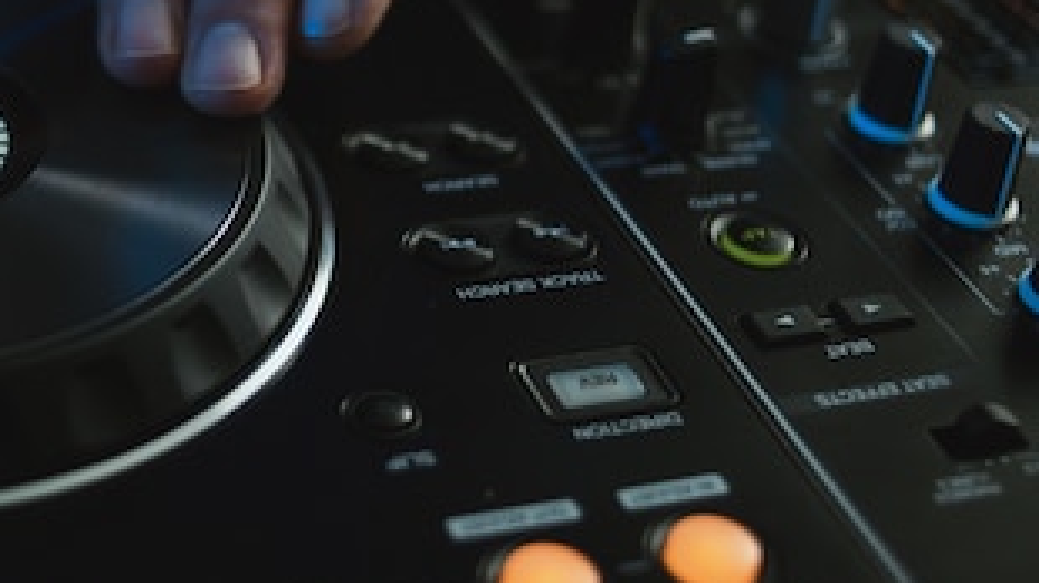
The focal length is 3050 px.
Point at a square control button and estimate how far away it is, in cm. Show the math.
Pixel: (594, 383)
Endpoints: (521, 383), (678, 393)
Size in pixels = √((678 - 521)² + (393 - 383)²) = 157 px
Real size ≈ 3.2 cm
Depth = focal length × real size / size in pixels = 3050 × 3.2 / 157 = 62.2 cm
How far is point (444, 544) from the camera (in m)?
0.590
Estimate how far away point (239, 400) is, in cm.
61.9
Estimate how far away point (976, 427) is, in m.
0.617
